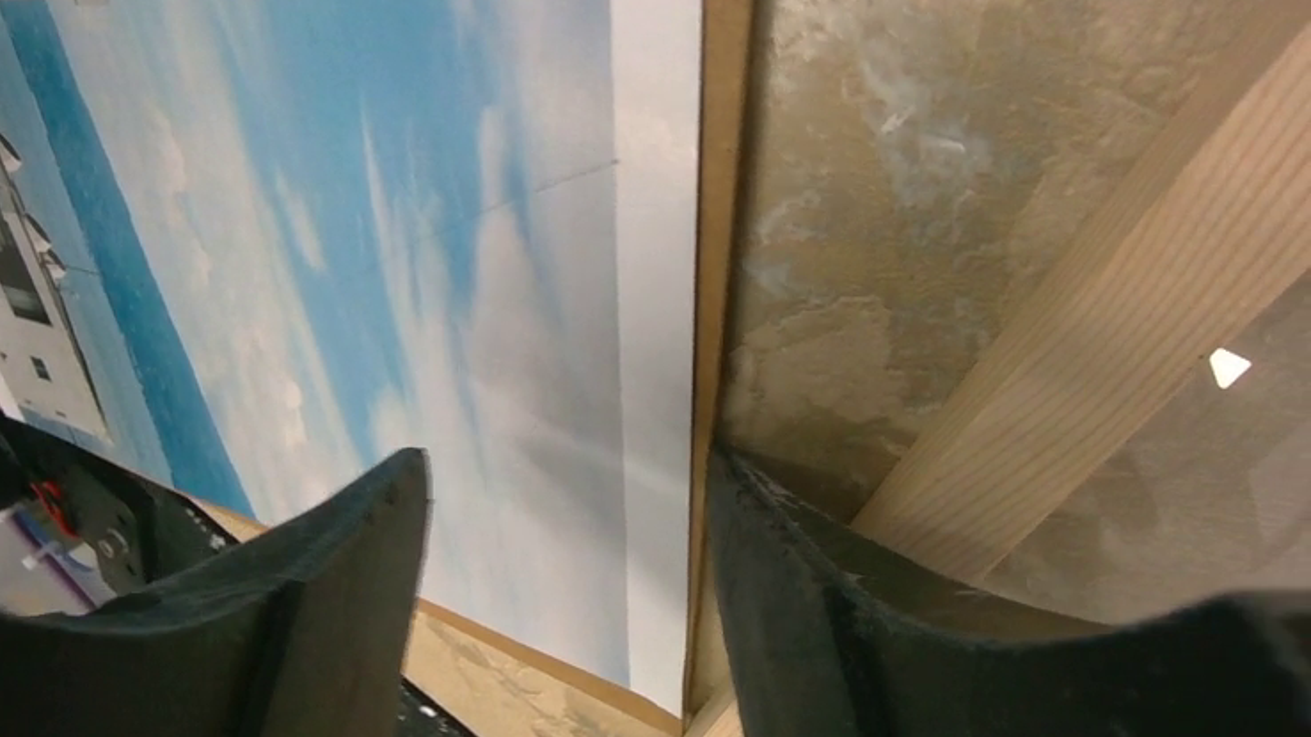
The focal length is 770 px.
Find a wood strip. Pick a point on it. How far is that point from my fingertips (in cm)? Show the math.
Where the fingertips would meet: at (562, 469), depth ≈ 14.8 cm
Wood strip: at (1187, 251), depth ≈ 9.5 cm
Forward = object depth − fingertip depth = 9.5 − 14.8 = -5.3 cm
Right of the fingertips ≈ 7.9 cm
Down from the fingertips ≈ -3.6 cm
Distance = √(forward² + right² + down²) = √((-5.3)² + 7.9² + (-3.6)²) = 10.2 cm
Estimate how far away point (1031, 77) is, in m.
0.10
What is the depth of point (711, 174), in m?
0.12
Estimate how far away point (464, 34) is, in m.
0.13
